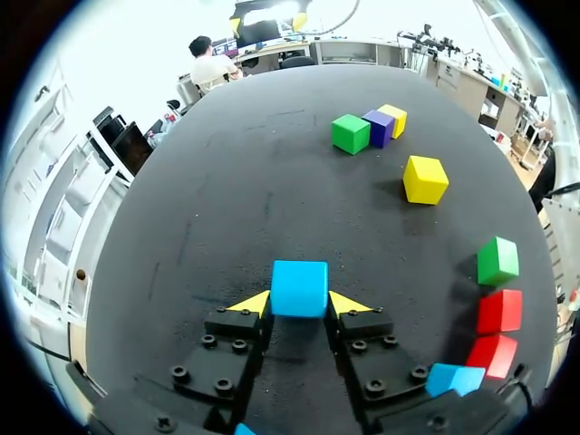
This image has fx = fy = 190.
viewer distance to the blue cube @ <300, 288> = 10 cm
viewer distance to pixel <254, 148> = 22 cm
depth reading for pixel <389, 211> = 15 cm
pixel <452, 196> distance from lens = 14 cm
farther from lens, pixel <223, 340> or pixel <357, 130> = Pixel <357, 130>
